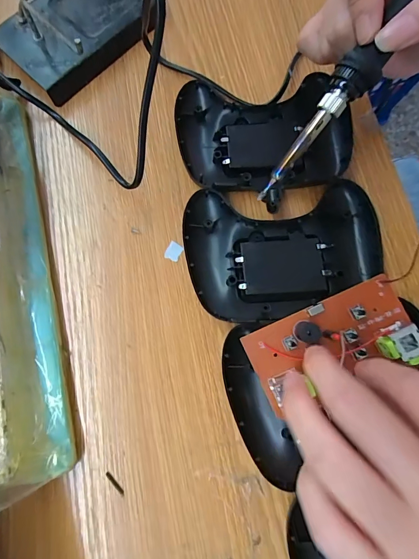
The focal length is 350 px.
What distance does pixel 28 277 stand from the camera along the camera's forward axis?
0.222m

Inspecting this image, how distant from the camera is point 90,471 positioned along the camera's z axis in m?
0.224

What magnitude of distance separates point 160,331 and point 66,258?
8.5 centimetres

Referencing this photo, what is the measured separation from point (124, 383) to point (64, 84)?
0.753 feet

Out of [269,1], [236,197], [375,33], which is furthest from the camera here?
[269,1]

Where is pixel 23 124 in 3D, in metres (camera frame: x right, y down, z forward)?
(-0.147, -0.124, 0.249)

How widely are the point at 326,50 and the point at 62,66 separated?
0.633 ft

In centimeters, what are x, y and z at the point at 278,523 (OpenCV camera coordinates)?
(3.6, 13.5, 22.8)

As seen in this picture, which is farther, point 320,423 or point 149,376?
point 149,376

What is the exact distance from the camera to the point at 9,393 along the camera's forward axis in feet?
0.633

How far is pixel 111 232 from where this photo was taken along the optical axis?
248 mm

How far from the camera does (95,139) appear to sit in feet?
0.852

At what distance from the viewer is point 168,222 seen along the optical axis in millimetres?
251

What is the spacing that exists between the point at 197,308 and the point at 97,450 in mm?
107

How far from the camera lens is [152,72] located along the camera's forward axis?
186 millimetres

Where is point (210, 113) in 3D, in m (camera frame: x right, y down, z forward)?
(0.000, -0.131, 0.264)

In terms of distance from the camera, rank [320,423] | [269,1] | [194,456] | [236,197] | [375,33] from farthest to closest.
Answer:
[269,1]
[236,197]
[194,456]
[375,33]
[320,423]

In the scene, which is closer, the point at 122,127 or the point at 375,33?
the point at 375,33

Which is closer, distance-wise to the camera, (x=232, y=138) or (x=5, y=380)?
(x=5, y=380)

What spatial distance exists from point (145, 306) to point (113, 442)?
8.5 cm

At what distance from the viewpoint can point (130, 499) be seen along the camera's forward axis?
22.4 cm

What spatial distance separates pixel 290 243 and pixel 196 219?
0.212 ft

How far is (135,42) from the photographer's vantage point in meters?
0.272
